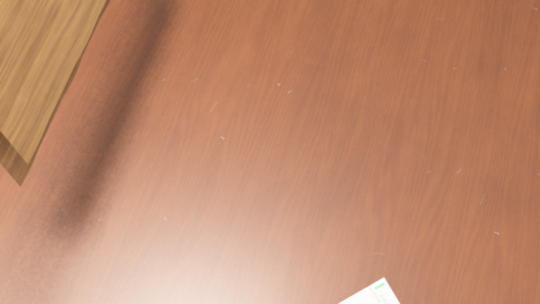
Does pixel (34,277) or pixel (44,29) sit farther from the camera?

pixel (34,277)

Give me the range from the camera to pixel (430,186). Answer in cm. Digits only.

66.4

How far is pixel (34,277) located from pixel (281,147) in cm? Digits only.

29.3

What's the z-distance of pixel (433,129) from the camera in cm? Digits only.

69.3

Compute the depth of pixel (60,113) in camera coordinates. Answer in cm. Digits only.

65.1

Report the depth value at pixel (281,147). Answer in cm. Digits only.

66.4

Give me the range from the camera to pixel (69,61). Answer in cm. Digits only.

37.8

